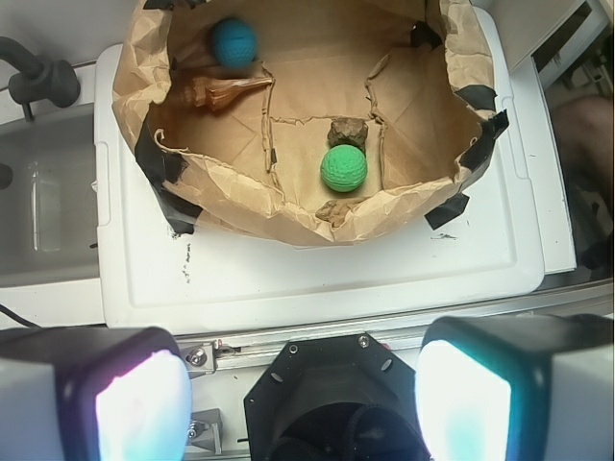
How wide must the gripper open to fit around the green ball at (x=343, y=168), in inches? 1.6 in
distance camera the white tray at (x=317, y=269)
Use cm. 29.6 cm
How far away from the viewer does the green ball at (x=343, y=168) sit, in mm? 267 mm
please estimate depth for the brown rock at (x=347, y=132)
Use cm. 28.0 cm
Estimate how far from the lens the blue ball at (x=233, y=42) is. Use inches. 10.8 in
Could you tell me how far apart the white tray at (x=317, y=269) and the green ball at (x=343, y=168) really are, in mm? 95 mm
